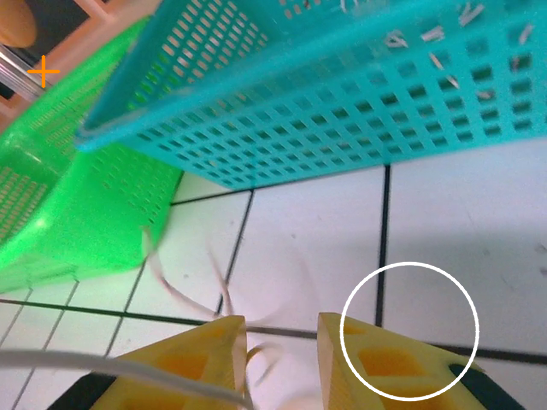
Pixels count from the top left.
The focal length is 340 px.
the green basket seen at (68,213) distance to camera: 201 millimeters
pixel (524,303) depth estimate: 125 millimeters
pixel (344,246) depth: 182 millimeters
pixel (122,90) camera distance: 223 millimeters
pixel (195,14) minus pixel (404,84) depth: 157 millimeters
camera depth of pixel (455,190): 163 millimeters
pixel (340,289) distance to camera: 170 millimeters
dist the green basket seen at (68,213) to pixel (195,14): 193 millimeters
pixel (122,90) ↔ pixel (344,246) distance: 176 millimeters
